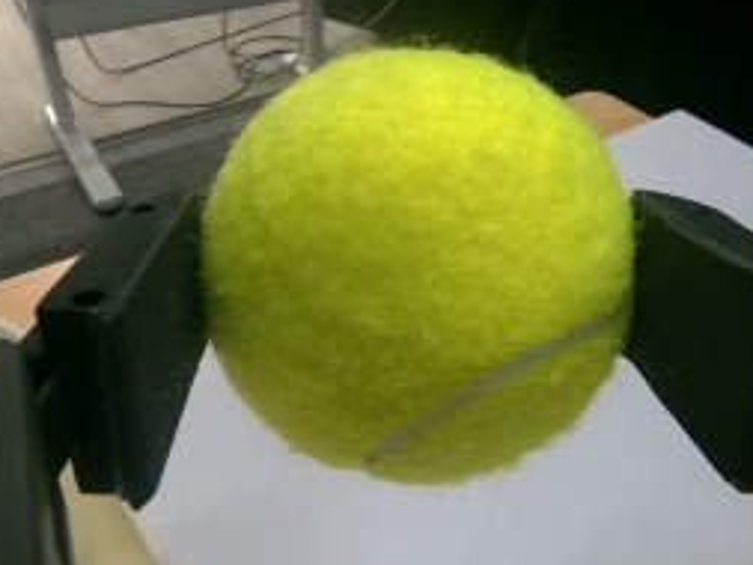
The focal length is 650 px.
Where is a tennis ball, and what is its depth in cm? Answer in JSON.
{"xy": [418, 224], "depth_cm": 8.8}
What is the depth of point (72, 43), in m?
2.190
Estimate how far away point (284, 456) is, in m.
0.322
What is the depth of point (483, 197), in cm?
8.8
